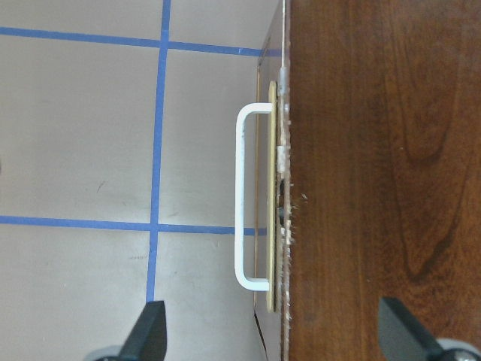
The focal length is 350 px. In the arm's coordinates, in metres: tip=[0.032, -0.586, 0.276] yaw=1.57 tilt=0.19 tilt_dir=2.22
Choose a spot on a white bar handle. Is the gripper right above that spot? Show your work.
White bar handle: at (251, 283)
Going straight down, the gripper lands at: (219, 225)
Offset right in the picture ≈ 0.017 m
Offset up in the picture ≈ -0.034 m
Picture right, in the arm's axes = (cos(yaw), sin(yaw)) = (cos(1.57), sin(1.57)) = (0.001, 1.000)
Picture up, in the arm's axes = (-sin(yaw), cos(yaw)) = (-1.000, 0.001)
Move = offset right * picture right + offset up * picture up = 0.017 * (0.001, 1.000) + (-0.034) * (-1.000, 0.001) = (0.034, 0.017) m
New position = tip + move = (0.032, -0.586) + (0.034, 0.017) = (0.066, -0.569) m
Distance to move = sqrt(0.034^2 + 0.017^2) = 0.038 m
Lined up (within 0.02 m)? 0.038 >= 0.02, so no
